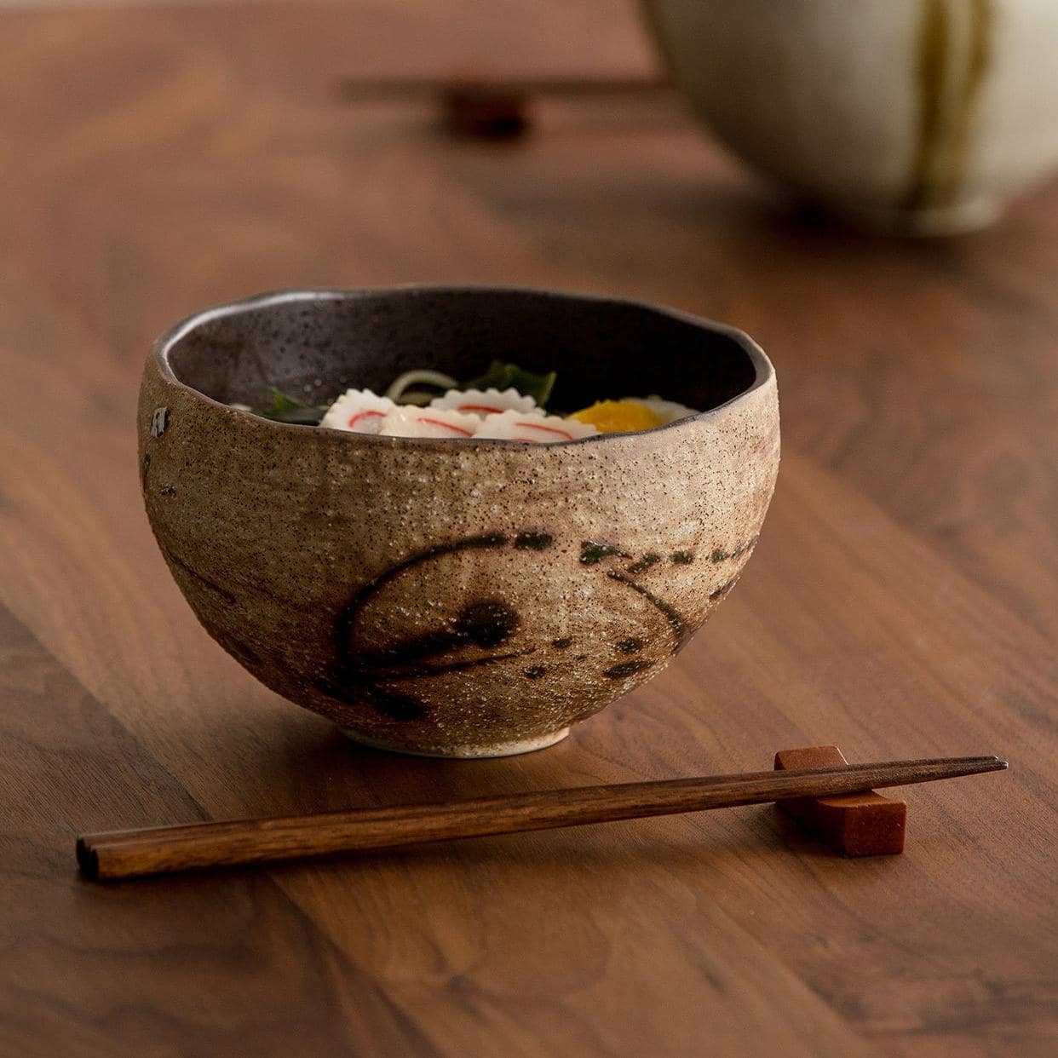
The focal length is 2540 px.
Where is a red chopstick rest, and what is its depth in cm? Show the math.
Location: (844, 810)
Edge pixels: (776, 757), (901, 852)
Span in the image = sqrt((901 - 776)^2 + (852 - 757)^2) = 157 px
Physical span: about 3.6 cm
Distance from the camera = focal length * physical span / span in the image = 2540 * 3.6 / 157 = 58.2 cm
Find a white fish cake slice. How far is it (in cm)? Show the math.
Location: (532, 428)
Edge pixels: (479, 425), (598, 431)
Span in the image = sqrt((598 - 479)^2 + (431 - 425)^2) = 119 px
Physical span: about 3.0 cm
Distance from the camera = focal length * physical span / span in the image = 2540 * 3.0 / 119 = 64.0 cm
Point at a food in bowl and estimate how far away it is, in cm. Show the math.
Location: (476, 411)
Edge pixels: (241, 407), (695, 414)
Span in the image = sqrt((695 - 241)^2 + (414 - 407)^2) = 454 px
Physical span: about 11.8 cm
Distance from the camera = focal length * physical span / span in the image = 2540 * 11.8 / 454 = 66.0 cm
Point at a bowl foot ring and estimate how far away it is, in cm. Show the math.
Location: (464, 749)
Edge pixels: (342, 733), (560, 741)
Span in the image = sqrt((560 - 342)^2 + (741 - 733)^2) = 218 px
Physical span: about 5.3 cm
Distance from the camera = focal length * physical span / span in the image = 2540 * 5.3 / 218 = 61.8 cm
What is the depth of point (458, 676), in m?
0.581
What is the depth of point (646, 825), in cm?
59.3
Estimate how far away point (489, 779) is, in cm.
61.3
